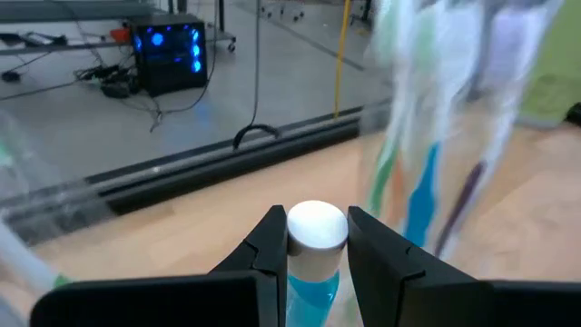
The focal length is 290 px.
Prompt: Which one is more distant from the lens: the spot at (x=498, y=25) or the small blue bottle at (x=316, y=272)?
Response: spot at (x=498, y=25)

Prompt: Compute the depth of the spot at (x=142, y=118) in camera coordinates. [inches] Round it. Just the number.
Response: 75

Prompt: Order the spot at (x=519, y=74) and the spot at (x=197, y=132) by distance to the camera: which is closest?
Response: spot at (x=519, y=74)

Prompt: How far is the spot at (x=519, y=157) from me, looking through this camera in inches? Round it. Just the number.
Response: 15

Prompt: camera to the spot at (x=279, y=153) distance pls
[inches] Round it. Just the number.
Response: 12

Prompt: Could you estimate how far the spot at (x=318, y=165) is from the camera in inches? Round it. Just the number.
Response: 13

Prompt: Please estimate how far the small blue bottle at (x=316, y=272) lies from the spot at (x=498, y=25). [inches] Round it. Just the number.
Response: 5

